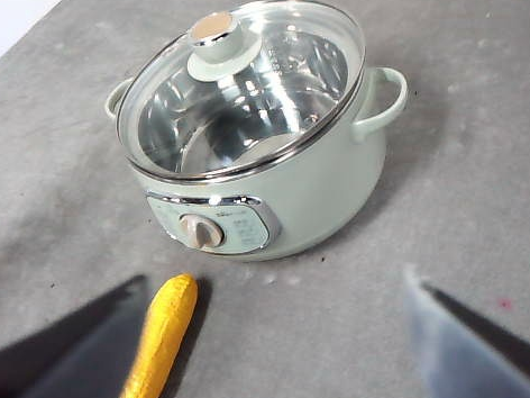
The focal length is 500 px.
| the pot - width (mm) | 230 |
| deeper object, the yellow corn vs the lid | lid |
| the knob at pixel (203, 234) depth estimate (mm) | 421 |
| the lid real-world length (mm) | 240 |
| straight-line distance the lid at pixel (236, 95) to the knob at pixel (203, 234) (mm) | 166 |
